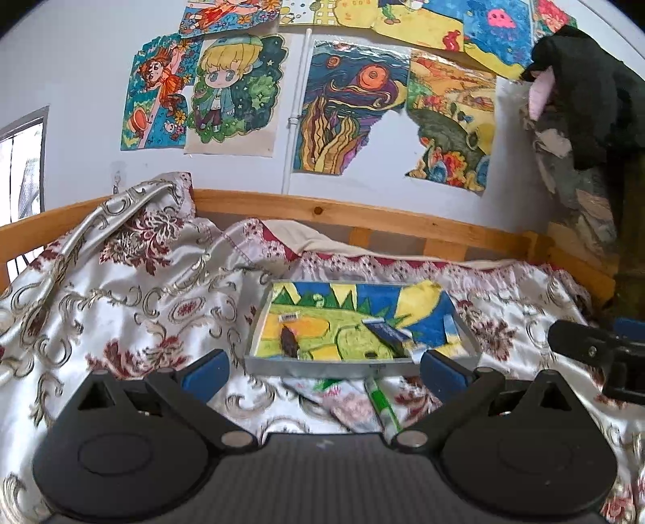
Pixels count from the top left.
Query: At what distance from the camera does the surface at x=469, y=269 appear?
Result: around 25.7 inches
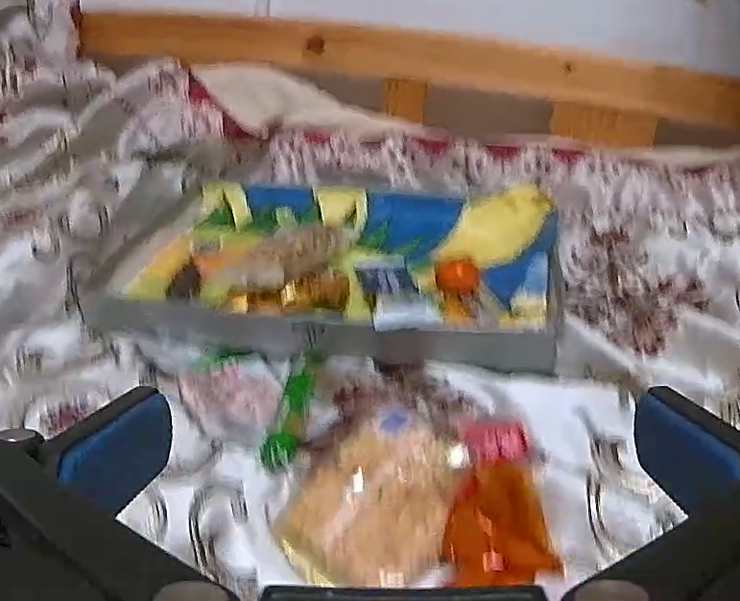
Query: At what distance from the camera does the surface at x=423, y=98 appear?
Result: around 30.4 inches
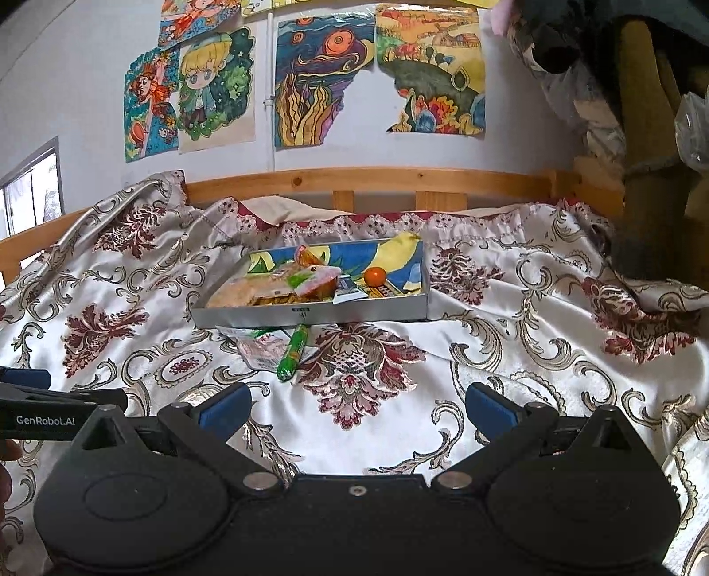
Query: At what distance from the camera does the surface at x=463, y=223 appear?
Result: around 24.6 inches
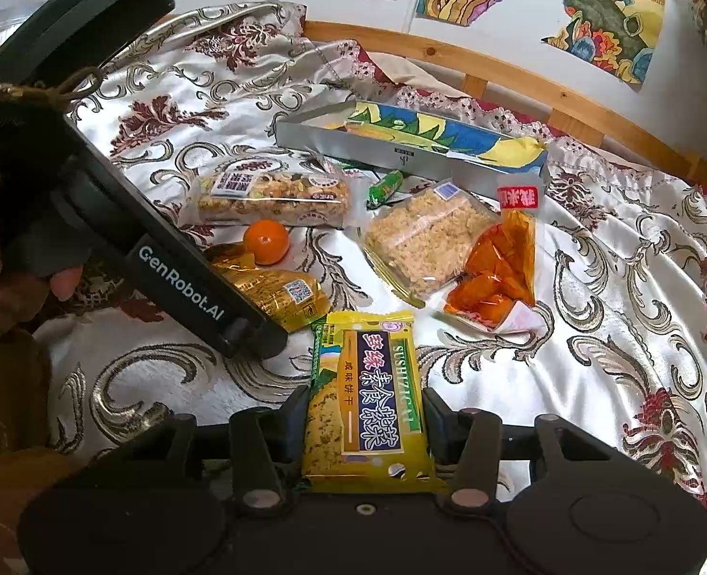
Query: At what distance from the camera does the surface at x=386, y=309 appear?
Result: around 8.8 inches
